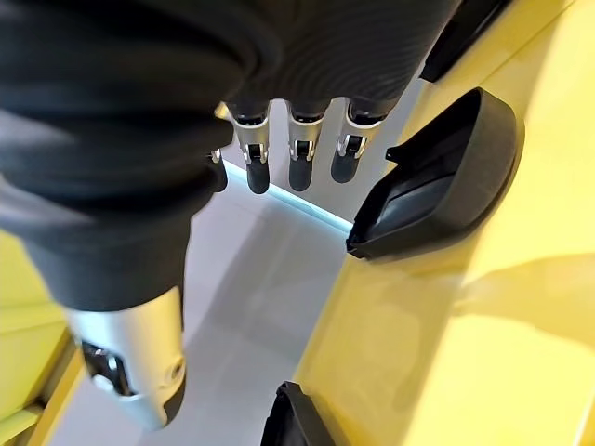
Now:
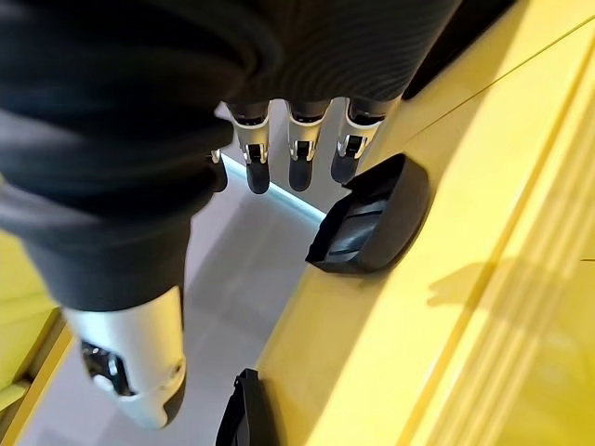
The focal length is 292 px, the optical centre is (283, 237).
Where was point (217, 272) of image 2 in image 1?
[238, 288]
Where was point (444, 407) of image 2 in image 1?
out of view
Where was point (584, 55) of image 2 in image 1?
out of view
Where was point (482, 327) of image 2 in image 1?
out of view
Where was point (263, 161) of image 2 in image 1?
on the gripper
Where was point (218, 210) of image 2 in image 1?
[237, 223]
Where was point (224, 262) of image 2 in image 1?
[245, 277]
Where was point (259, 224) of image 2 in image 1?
[280, 235]
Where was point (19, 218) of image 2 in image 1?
on the gripper
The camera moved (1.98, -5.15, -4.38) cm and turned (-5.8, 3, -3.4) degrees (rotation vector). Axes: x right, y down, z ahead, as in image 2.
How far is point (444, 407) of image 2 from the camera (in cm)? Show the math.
In image 1: out of view, so can't triangulate
Depth by eye ≈ 14.8 cm
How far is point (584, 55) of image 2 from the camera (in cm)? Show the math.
In image 1: out of view, so can't triangulate
Depth by eye ≈ 17.1 cm
